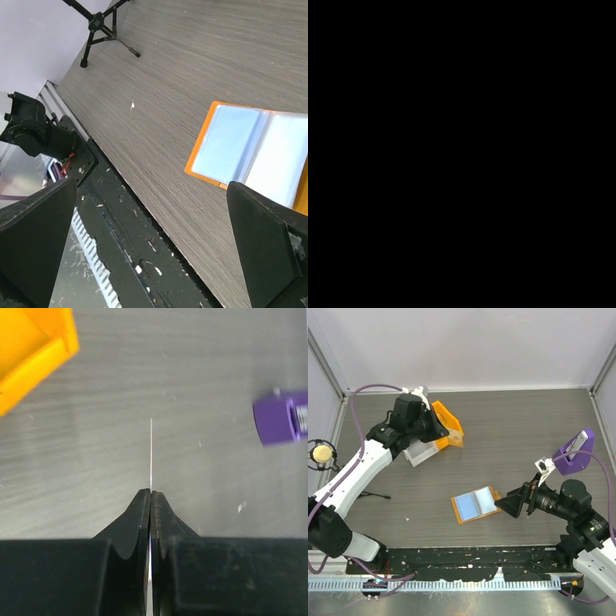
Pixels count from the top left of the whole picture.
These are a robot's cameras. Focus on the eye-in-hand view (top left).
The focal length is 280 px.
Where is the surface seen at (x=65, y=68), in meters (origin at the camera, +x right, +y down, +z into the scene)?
(-0.251, -0.243, 0.786)

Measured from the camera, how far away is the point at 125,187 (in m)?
0.441

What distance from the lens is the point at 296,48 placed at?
0.326m

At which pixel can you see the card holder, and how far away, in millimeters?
(266, 157), 296 millimeters

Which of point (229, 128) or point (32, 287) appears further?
point (229, 128)

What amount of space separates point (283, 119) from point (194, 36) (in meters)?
0.232

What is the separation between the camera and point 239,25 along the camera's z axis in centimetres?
39.4

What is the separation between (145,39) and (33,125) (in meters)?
0.265

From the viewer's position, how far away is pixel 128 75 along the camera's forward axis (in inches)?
21.06

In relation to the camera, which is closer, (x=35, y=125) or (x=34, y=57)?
(x=35, y=125)

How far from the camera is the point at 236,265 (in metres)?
0.292

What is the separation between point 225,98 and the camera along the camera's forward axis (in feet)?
1.207

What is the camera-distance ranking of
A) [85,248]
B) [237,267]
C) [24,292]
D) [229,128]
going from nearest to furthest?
[24,292] → [237,267] → [229,128] → [85,248]

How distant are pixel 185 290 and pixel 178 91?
0.917 ft

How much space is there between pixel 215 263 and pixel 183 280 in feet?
0.153

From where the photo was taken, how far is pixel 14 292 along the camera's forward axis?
8.7 centimetres

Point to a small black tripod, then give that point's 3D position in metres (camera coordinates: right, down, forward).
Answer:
(102, 25), at (-0.106, -0.262, 0.566)

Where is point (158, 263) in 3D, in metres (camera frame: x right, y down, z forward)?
(0.005, 0.142, 0.356)

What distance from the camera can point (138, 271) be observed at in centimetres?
37.0
